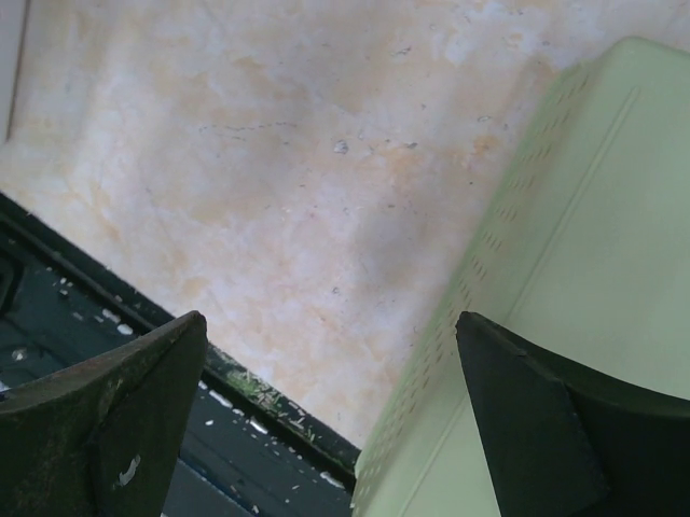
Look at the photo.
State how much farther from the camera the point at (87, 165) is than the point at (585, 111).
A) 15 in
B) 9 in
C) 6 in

C

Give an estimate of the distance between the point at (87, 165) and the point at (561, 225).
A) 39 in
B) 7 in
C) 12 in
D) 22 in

C

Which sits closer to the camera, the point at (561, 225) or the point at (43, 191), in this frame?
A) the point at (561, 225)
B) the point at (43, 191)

A

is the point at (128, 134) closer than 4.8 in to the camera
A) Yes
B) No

B

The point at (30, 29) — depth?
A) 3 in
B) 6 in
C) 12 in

C

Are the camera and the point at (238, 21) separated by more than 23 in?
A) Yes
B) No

B

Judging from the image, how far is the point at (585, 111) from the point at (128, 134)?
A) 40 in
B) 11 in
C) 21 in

B

